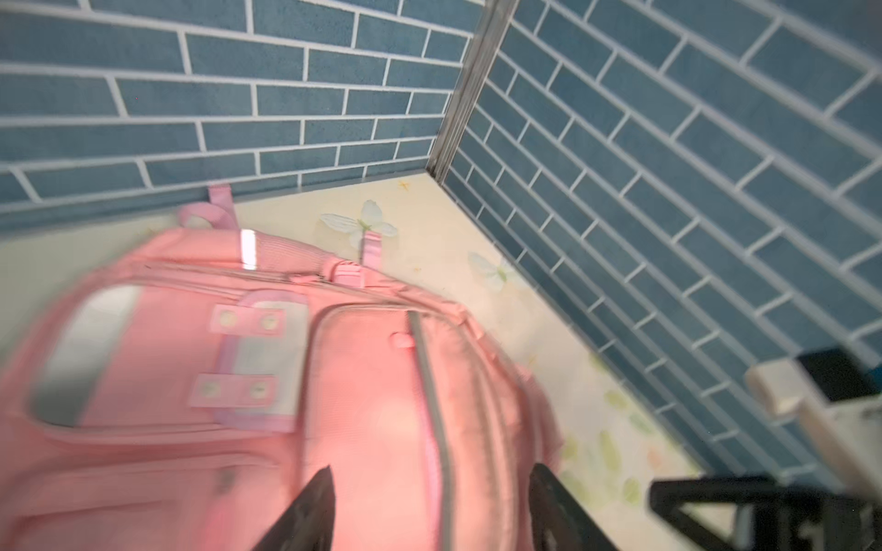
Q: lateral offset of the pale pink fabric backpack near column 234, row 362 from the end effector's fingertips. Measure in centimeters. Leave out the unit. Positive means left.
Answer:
16.0
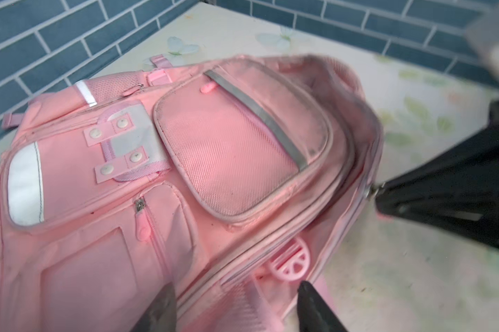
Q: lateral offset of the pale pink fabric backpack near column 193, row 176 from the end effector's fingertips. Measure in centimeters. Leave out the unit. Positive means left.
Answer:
4.4
